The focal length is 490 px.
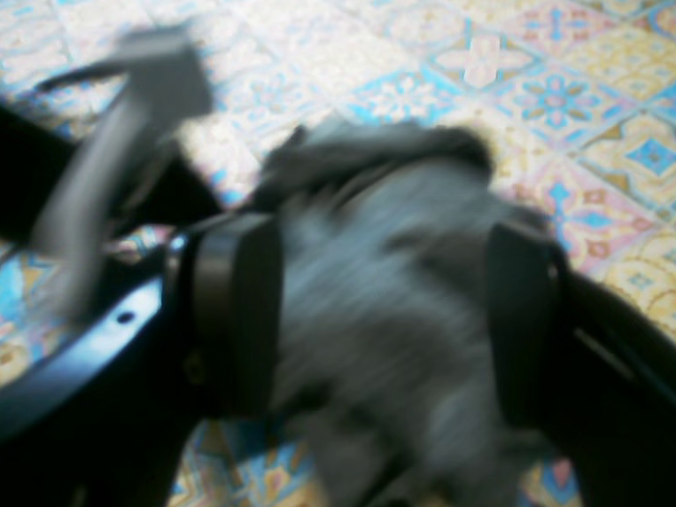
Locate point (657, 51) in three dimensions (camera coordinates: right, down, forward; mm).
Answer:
(267, -168, 392)

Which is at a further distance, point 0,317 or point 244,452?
point 0,317

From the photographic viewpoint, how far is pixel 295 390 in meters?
0.225

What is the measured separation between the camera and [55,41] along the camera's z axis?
571mm

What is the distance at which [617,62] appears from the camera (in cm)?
39.2

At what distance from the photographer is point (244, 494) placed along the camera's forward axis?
0.708 ft

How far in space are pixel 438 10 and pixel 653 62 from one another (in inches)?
8.29

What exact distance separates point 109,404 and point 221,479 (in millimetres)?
176

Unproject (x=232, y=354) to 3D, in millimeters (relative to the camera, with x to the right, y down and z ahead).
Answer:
(-18, 18, 86)

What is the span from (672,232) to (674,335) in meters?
0.073

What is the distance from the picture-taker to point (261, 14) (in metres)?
0.544

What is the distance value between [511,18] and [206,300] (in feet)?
1.584

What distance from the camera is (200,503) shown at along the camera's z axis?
216 mm

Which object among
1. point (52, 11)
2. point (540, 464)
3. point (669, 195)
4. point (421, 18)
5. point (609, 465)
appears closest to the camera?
point (609, 465)

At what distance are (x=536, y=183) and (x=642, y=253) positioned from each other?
3.20 inches

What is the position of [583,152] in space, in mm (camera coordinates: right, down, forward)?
(172, -70, 330)

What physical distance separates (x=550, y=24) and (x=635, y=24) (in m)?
0.073

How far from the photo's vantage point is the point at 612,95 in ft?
1.199

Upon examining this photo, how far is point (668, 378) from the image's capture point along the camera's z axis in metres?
0.061

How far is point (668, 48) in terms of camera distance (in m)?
0.393

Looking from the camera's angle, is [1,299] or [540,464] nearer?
[540,464]

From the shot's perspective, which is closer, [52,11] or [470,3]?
[470,3]

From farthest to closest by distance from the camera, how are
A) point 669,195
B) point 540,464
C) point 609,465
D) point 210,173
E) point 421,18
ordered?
point 421,18 > point 210,173 > point 669,195 > point 540,464 > point 609,465
